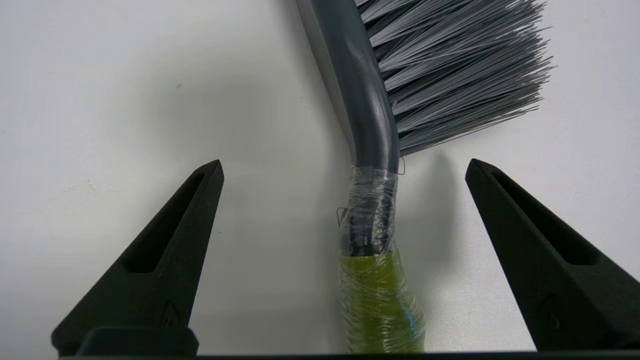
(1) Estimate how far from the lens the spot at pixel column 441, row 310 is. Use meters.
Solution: 0.135 meters.
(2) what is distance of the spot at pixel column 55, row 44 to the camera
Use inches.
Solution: 6.2 inches.
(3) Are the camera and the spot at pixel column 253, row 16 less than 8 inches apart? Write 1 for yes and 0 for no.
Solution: 1
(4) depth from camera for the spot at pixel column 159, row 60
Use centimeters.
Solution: 15.6 centimeters.
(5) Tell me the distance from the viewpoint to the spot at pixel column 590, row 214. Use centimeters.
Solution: 14.0 centimeters.
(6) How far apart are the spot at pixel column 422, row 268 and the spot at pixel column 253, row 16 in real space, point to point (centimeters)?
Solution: 14.4 centimeters.
